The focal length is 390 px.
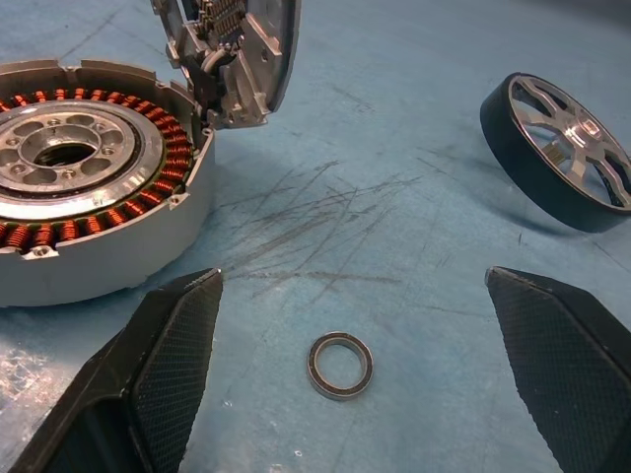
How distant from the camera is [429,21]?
321mm

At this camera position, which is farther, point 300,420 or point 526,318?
point 300,420

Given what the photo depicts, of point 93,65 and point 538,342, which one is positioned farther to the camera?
point 93,65

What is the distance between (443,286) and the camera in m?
0.15

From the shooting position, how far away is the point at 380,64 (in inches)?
10.23

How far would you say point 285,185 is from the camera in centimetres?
17.0

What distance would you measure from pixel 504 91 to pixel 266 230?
0.13 meters

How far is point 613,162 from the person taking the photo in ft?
0.65

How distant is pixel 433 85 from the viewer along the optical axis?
25.2cm

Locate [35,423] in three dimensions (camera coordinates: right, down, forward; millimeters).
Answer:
(-73, 49, 101)

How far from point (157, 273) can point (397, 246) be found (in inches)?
3.63

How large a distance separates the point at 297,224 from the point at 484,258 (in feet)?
0.26

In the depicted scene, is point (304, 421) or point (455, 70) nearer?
point (304, 421)

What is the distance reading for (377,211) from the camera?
170 millimetres

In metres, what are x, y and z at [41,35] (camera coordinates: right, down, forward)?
(-0.153, -0.114, 0.218)

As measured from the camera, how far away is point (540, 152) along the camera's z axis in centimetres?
16.2

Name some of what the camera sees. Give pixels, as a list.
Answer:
- small dark ring (340, 364)

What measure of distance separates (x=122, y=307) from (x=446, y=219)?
5.28 inches
